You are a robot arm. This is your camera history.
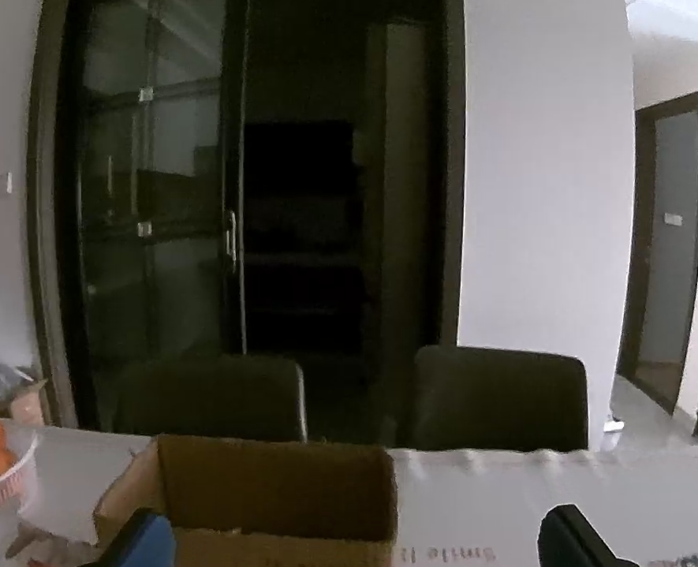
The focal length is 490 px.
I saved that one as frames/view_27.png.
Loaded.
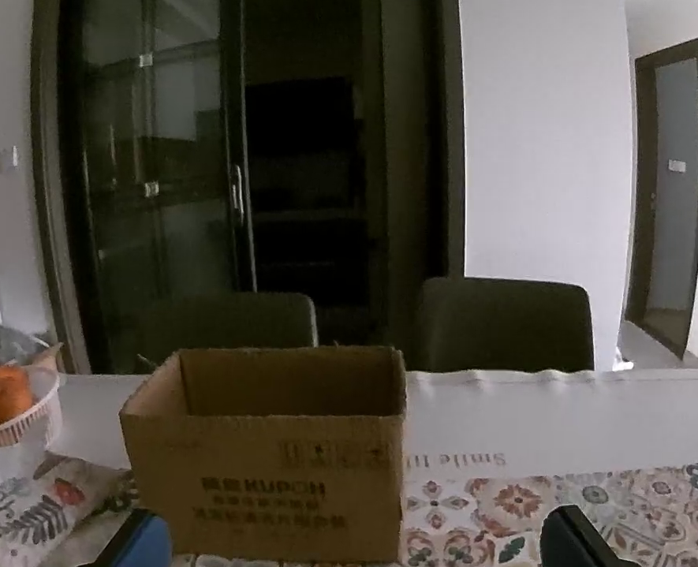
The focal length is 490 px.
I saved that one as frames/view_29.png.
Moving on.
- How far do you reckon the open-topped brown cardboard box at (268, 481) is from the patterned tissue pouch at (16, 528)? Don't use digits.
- Twenty-six centimetres
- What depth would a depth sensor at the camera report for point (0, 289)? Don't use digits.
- One hundred sixty-eight centimetres
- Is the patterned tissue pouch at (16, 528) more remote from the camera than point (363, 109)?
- Nope
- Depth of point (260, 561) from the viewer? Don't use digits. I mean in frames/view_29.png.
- Thirty-eight centimetres
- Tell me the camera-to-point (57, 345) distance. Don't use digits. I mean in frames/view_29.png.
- One hundred sixty-eight centimetres
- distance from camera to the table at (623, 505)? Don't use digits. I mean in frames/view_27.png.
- Fifty-four centimetres
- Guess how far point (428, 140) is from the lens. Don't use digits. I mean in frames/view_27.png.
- One hundred sixty-seven centimetres
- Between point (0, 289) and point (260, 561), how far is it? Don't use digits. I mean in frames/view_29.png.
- One hundred ninety-three centimetres
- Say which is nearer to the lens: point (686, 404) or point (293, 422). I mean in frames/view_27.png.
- Point (293, 422)
